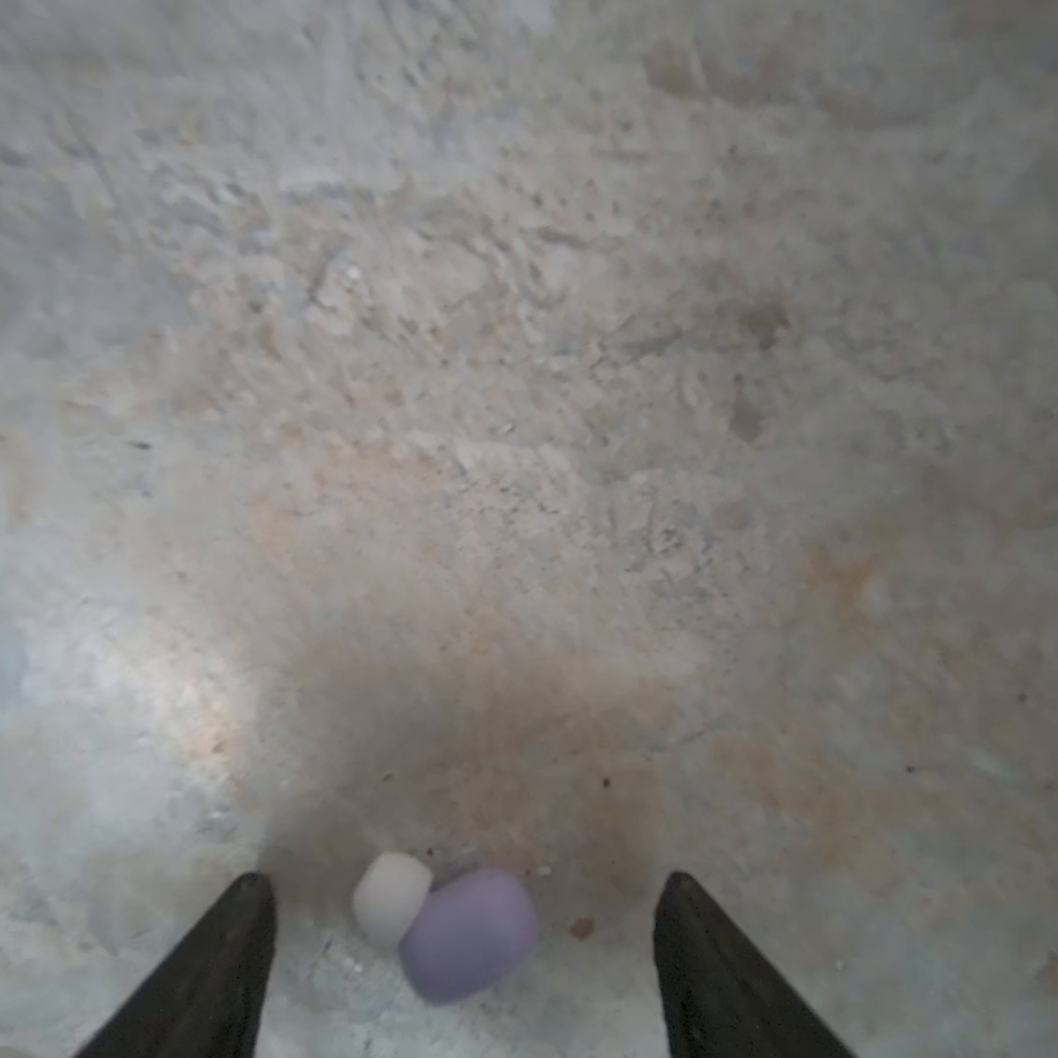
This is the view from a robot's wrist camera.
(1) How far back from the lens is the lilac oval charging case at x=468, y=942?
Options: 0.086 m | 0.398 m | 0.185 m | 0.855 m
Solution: 0.086 m
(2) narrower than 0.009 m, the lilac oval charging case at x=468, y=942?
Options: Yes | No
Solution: No
